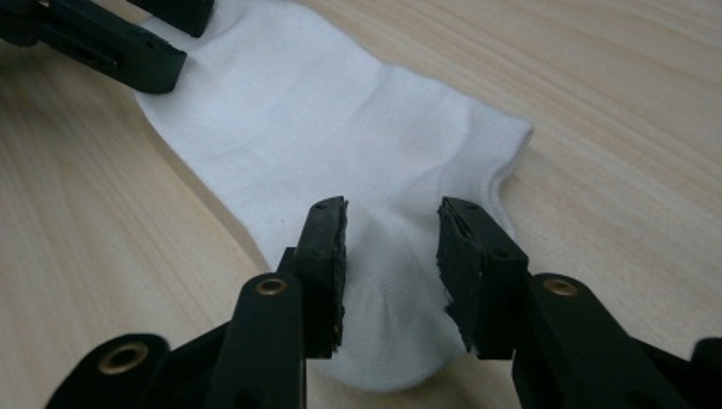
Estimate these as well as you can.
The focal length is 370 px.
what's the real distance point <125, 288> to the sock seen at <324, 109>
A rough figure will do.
approx. 94 mm

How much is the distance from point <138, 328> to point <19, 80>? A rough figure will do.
approx. 149 mm

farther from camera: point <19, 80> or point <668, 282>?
point <19, 80>

